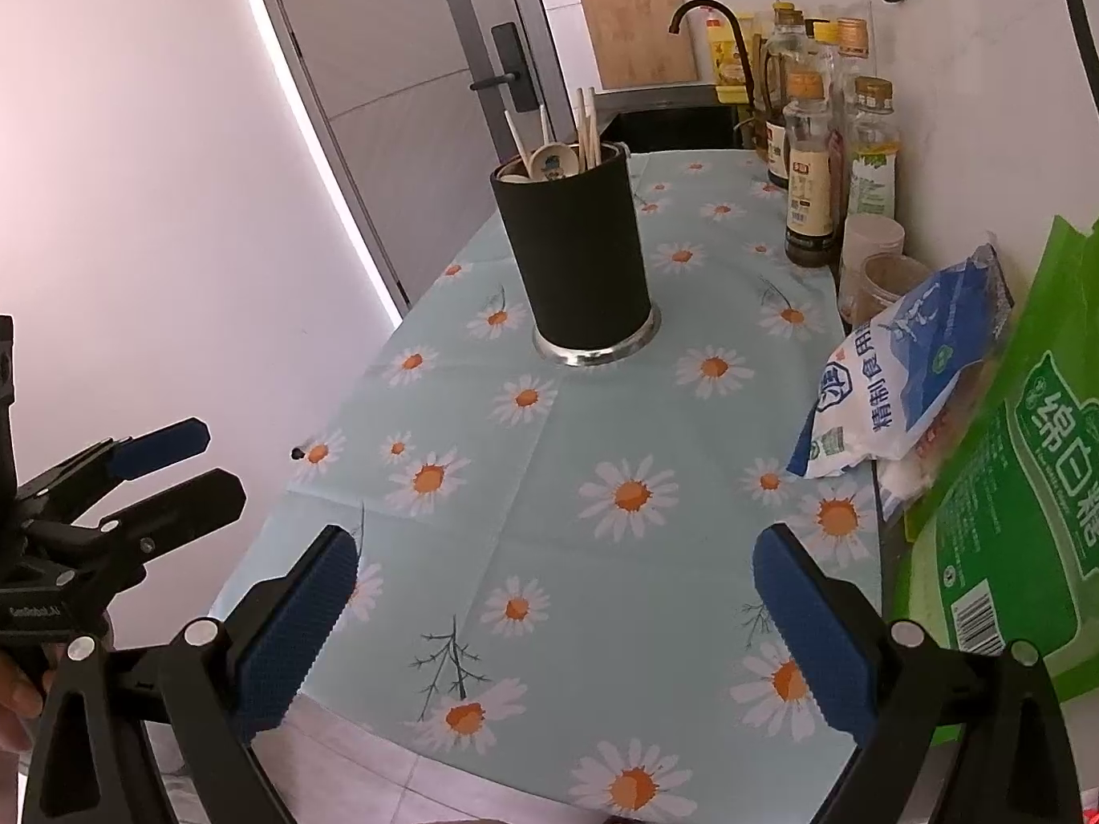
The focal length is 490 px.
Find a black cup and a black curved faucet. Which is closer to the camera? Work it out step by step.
Black cup: at (573, 230), depth ≈ 34.5 cm
Black curved faucet: at (702, 2), depth ≈ 76.5 cm
Comparison: 34.5 < 76.5
Closer to the camera: black cup
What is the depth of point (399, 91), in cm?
130.6
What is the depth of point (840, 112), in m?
0.34
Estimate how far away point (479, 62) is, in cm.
118.7
